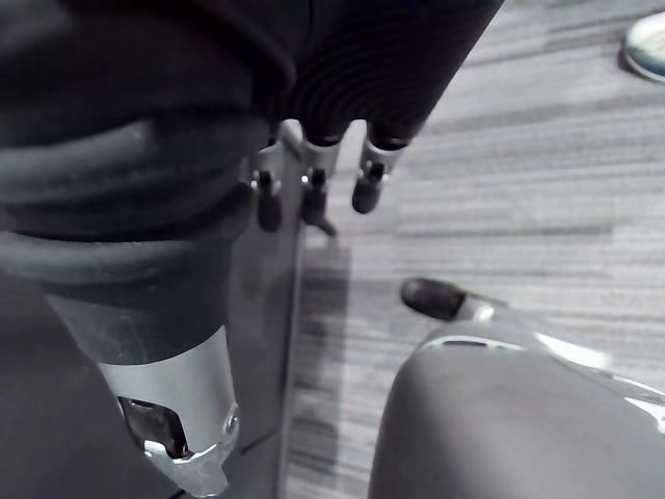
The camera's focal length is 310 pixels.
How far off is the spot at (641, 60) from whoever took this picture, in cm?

48.7 cm

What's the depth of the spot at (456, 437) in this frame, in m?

0.103 m

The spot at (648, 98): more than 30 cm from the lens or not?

yes

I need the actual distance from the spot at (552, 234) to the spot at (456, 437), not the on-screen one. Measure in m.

0.558 m

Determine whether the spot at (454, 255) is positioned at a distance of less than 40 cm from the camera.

no

